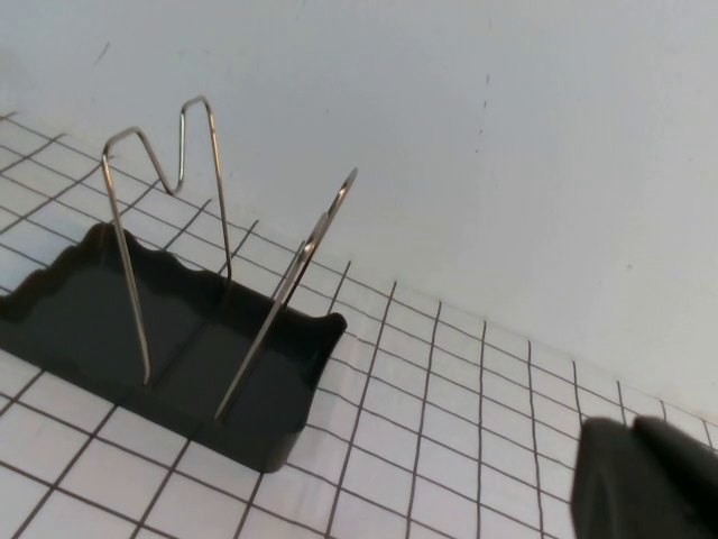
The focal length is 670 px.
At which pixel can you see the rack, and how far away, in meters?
[67,313], 0.464 meters

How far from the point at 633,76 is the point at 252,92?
31.8 cm

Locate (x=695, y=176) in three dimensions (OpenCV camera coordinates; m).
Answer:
(0.288, -0.093, 0.572)

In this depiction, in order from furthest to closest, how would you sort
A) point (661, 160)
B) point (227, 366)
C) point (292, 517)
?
point (661, 160)
point (227, 366)
point (292, 517)

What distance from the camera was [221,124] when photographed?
624 mm

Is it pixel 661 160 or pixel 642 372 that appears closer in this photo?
pixel 661 160

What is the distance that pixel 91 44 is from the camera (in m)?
0.608

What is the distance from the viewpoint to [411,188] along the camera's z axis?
0.622 metres

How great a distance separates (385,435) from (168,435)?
0.512ft

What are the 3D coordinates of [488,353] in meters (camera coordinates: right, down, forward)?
(0.127, 0.062, 0.630)

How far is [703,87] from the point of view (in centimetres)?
53.4

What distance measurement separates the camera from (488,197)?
61.3 centimetres

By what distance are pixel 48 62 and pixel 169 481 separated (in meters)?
0.431

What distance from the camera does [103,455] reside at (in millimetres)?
385

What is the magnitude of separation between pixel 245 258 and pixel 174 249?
63 millimetres

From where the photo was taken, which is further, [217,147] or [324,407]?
[217,147]

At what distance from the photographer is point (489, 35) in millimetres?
543

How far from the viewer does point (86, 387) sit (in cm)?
42.0
